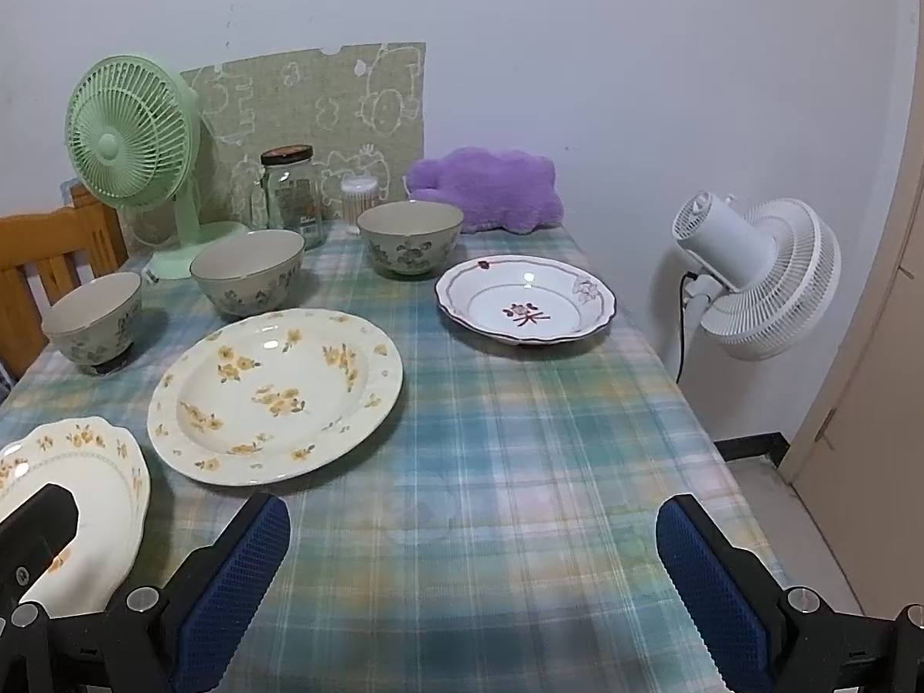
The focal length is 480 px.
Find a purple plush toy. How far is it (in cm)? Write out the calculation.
Position in the image: (507, 190)
Opposite edges: (406, 188), (555, 191)
Span in pixels = √((555 - 406)² + (191 - 188)²) = 149 px
Real span ≈ 21.7 cm
Distance from the camera = focal length · real span / span in pixels = 480 · 21.7 / 149 = 69.9 cm
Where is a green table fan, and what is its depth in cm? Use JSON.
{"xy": [134, 117], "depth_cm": 38.5}
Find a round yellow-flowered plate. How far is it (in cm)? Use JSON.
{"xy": [95, 459], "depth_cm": 27.9}
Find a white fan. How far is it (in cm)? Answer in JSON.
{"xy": [774, 260], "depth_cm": 60.8}
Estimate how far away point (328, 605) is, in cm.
23.2
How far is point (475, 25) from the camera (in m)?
0.566
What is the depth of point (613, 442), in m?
0.341
